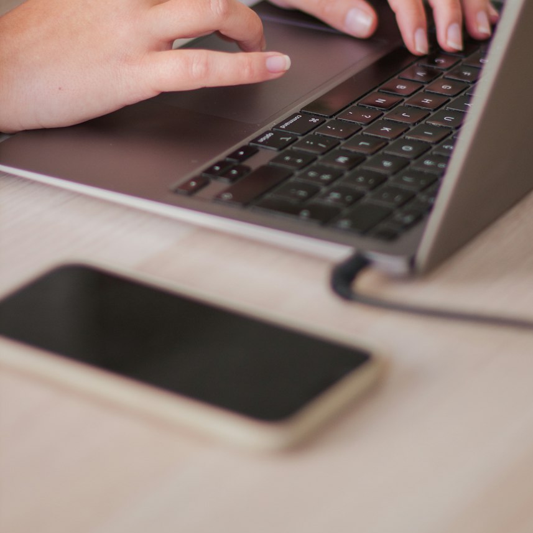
1. How far into the scene is the black key at (359, 83), counting from the camera?
The distance between the lens and the black key at (359, 83) is 40.4 inches.
2. How much distance separates the camera from the laptop keyboard?
Seen from the camera, the laptop keyboard lies at a depth of 37.1 inches.
3. Could you tell me how far apart the laptop keyboard at (358, 148) and the black key at (359, 83) really are?
The laptop keyboard at (358, 148) and the black key at (359, 83) sit about 3.6 inches from each other.
4. the depth at the surface at (253, 147)?
The camera's distance to the surface at (253, 147) comes out to 37.5 inches.
